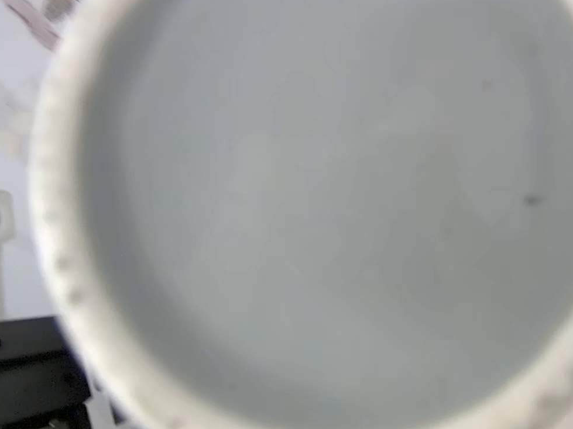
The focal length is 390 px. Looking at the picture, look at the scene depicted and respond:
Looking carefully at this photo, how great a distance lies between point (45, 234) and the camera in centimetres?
7.0

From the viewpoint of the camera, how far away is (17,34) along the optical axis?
0.587 m

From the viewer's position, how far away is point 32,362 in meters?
0.236

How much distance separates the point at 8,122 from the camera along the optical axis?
596mm

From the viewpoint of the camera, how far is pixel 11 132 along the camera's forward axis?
600 millimetres

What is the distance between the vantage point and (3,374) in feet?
0.726

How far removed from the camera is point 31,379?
0.229 metres

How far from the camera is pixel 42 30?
0.601 meters

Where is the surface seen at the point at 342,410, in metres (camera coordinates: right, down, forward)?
(0.010, 0.030, 0.066)

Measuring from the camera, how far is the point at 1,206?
25.4 centimetres
